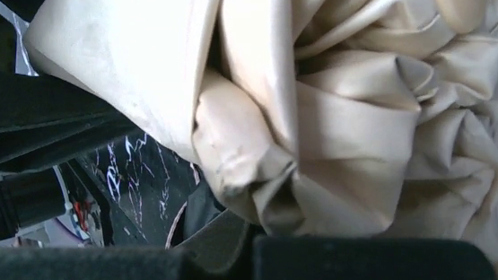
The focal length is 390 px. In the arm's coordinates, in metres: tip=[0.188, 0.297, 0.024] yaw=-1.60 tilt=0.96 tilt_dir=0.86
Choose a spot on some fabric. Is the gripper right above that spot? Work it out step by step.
Fabric: pixel (343, 139)
Spot straight below the gripper: (291, 173)
Offset right in the picture ≈ 0.065 m
Offset up in the picture ≈ 0.043 m
Picture right, in the arm's axes = (cos(yaw), sin(yaw)) = (cos(-1.60), sin(-1.60)) = (-0.029, -1.000)
Picture up, in the arm's axes = (-sin(yaw), cos(yaw)) = (1.000, -0.029)
Move = offset right × picture right + offset up × picture up = 0.065 × (-0.029, -1.000) + 0.043 × (1.000, -0.029) = (0.041, -0.066) m
New position = tip + move = (0.188, 0.297) + (0.041, -0.066) = (0.229, 0.231) m
Length of the move = √(0.041² + (-0.066)²) = 0.078 m
Lined up (within 0.02 m)? 0.078 ≥ 0.02, so no
